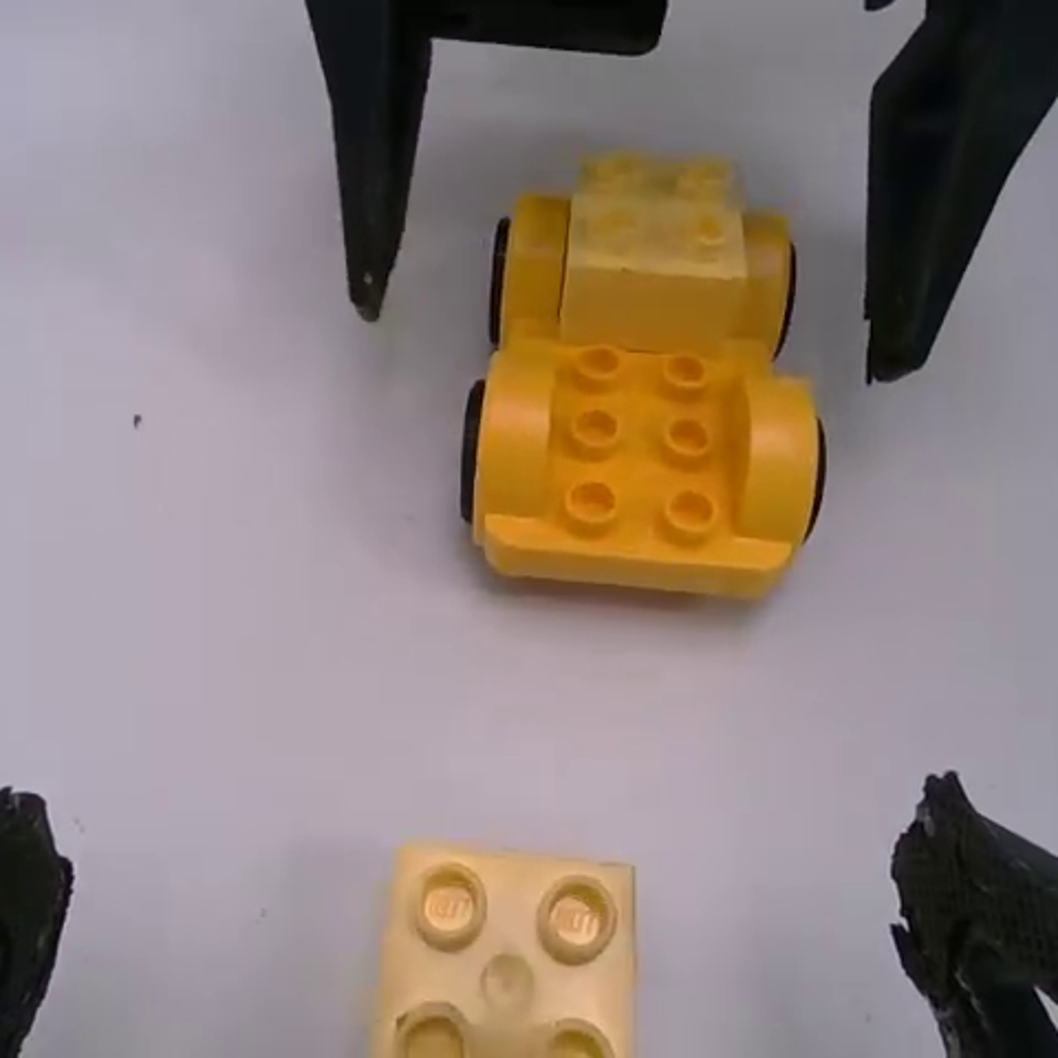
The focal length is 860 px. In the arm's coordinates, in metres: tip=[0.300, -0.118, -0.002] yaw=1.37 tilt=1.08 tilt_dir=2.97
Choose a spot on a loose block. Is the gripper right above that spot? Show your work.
Loose block: pixel (510, 959)
Spot straight below the gripper: (482, 895)
Offset right in the picture ≈ 0.004 m
Offset up in the picture ≈ -0.007 m
Picture right, in the arm's axes = (cos(yaw), sin(yaw)) = (cos(1.37), sin(1.37)) = (0.199, 0.980)
Picture up, in the arm's axes = (-sin(yaw), cos(yaw)) = (-0.980, 0.199)
Move = offset right × picture right + offset up × picture up = 0.004 × (0.199, 0.980) + (-0.007) × (-0.980, 0.199) = (0.008, 0.003) m
Target = tip + move = (0.300, -0.118) + (0.008, 0.003) = (0.308, -0.115) m
Distance to move = √(0.008² + 0.003²) = 0.009 m
Lined up (within 0.02 m)? 0.009 < 0.02, so yes
